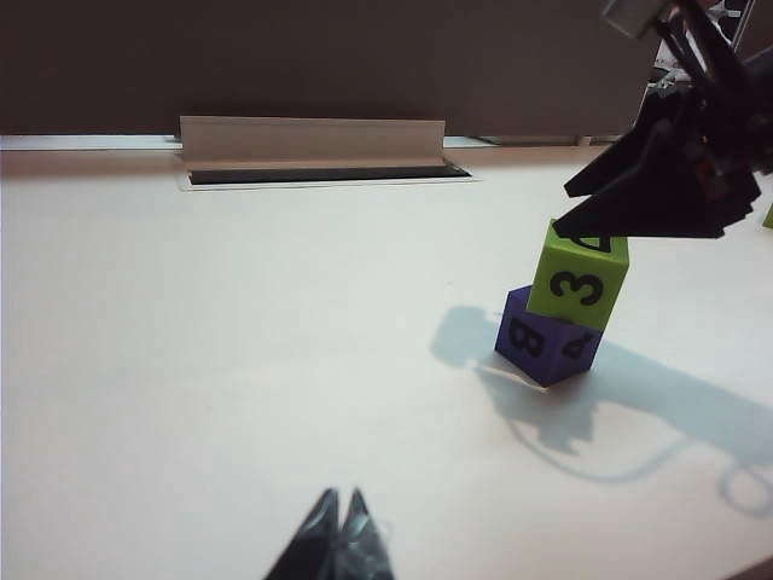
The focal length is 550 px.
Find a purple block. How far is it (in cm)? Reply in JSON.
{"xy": [551, 349], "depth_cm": 36.3}
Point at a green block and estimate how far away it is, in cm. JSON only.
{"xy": [581, 271], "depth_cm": 33.8}
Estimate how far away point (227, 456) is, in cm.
29.6
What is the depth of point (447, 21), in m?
0.769
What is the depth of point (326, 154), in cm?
76.2
